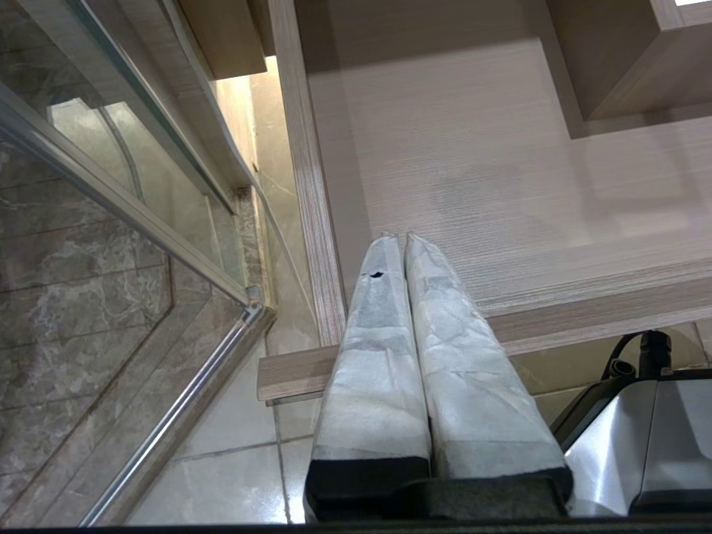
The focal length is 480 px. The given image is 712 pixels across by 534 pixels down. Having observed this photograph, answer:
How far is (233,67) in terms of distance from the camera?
1.515 ft

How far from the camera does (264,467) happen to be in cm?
52.9

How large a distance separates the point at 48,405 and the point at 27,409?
22mm

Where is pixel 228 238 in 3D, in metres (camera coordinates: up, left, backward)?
(0.032, 0.147, -0.544)

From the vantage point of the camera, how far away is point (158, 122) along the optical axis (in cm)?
38.5

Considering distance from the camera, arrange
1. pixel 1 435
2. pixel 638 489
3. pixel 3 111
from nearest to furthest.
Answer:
pixel 3 111 < pixel 638 489 < pixel 1 435

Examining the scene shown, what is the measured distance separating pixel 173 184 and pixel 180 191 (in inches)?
0.55

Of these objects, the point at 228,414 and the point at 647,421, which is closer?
the point at 647,421

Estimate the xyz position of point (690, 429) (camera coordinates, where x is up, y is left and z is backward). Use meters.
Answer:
(-0.118, -0.241, -0.345)

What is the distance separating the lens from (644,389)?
1.149 ft

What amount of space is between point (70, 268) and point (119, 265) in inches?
2.21

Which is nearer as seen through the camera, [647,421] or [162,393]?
[647,421]

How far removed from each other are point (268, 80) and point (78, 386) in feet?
1.499

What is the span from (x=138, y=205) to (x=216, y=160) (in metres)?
0.229

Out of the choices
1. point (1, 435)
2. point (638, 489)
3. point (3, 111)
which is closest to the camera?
point (3, 111)

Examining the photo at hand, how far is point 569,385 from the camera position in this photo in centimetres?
56.5

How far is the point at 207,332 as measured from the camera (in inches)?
21.08

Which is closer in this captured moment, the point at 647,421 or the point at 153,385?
the point at 647,421

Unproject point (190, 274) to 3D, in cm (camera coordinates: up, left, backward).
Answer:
(-1.0, 20.5, -58.5)

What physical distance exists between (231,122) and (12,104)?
31.3 centimetres

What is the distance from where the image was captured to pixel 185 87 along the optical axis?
0.411 m

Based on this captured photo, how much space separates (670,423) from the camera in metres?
0.346

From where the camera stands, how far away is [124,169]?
30.2cm
